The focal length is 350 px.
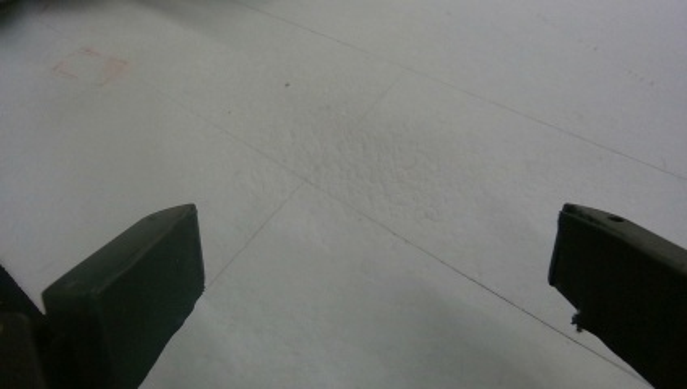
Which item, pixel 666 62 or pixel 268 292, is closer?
pixel 268 292

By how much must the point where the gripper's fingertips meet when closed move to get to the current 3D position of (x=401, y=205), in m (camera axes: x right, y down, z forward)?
(0.017, -0.002, 0.045)

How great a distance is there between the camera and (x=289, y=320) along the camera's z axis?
0.134m

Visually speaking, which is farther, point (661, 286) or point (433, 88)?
point (433, 88)

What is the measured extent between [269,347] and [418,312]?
5.7 centimetres

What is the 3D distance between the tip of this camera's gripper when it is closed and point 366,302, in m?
0.043

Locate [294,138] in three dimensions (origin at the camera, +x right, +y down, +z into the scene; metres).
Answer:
(-0.025, -0.028, 0.181)

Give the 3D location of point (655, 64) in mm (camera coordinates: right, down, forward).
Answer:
(175, -73, 196)

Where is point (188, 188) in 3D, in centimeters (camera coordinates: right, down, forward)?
(-7.4, -0.3, 16.9)

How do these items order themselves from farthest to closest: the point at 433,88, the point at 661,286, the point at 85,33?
the point at 85,33 > the point at 433,88 > the point at 661,286

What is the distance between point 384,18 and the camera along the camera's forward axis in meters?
0.231

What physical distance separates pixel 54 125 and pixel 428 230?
21.2 cm

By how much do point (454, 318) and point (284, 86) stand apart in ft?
0.492

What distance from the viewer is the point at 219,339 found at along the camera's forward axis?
0.434 feet

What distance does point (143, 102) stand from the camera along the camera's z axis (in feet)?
0.663

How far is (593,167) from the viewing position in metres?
0.163

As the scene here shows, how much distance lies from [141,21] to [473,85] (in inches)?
8.98

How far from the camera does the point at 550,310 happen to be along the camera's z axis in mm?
131

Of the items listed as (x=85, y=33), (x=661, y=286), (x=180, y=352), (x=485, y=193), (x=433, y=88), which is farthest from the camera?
(x=85, y=33)

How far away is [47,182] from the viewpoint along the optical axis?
0.577 ft

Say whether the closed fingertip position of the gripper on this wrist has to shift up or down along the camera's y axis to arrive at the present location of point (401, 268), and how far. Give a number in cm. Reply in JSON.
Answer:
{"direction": "down", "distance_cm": 2.3}

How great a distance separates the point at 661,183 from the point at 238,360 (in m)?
0.194

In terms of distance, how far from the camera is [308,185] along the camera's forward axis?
0.166 m

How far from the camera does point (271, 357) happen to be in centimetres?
12.8

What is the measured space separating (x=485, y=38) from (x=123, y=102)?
219 millimetres

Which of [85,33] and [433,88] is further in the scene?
[85,33]

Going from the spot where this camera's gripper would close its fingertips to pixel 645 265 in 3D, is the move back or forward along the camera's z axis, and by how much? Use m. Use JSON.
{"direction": "back", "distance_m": 0.047}
